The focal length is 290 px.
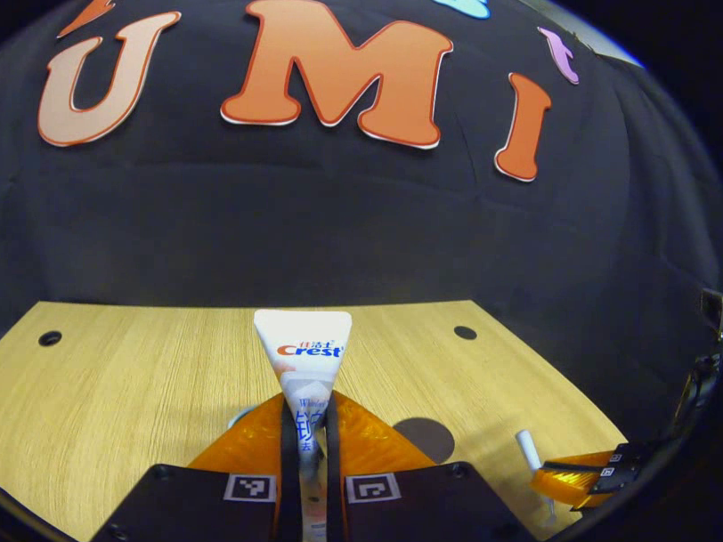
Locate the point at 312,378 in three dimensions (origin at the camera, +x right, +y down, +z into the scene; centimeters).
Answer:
(-2.0, 5.5, 11.9)

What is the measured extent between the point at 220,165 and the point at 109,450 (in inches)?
20.06

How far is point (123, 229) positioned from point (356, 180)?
1.435 ft

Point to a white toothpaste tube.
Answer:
(304, 346)

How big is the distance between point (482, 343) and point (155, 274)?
28.01 inches

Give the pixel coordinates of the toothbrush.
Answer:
[528,448]

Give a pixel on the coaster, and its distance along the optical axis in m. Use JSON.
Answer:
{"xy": [425, 439], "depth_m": 0.335}

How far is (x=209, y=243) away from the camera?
0.45m

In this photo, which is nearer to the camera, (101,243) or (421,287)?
(101,243)

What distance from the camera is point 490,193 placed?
57.0 cm

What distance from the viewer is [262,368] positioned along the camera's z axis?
1.359 feet

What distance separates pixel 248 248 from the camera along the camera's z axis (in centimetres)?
48.2

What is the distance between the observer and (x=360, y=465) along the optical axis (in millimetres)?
77

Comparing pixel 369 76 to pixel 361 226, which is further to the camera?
pixel 361 226

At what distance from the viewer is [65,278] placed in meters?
0.36

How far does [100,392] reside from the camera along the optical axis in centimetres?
24.9

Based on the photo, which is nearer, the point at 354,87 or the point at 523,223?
the point at 354,87

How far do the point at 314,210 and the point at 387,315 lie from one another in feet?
1.02

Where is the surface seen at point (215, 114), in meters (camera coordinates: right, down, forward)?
(-0.211, -0.284, 0.339)

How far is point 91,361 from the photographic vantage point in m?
0.29
